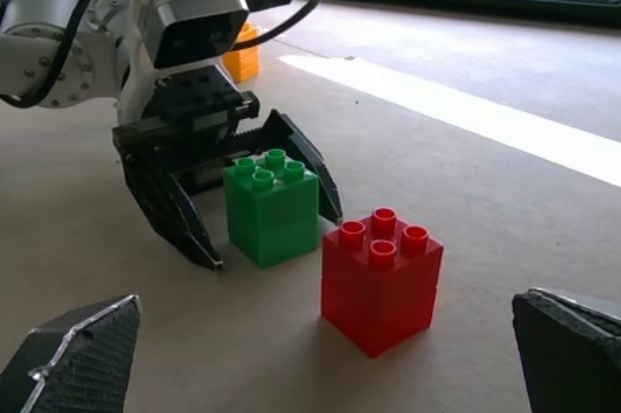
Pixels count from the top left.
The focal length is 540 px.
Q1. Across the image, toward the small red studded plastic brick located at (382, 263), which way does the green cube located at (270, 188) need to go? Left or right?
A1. right

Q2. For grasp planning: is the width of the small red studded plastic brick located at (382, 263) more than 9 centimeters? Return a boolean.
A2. false

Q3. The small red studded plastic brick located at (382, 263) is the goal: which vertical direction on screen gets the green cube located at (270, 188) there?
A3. down

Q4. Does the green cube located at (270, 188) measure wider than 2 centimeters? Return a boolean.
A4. true

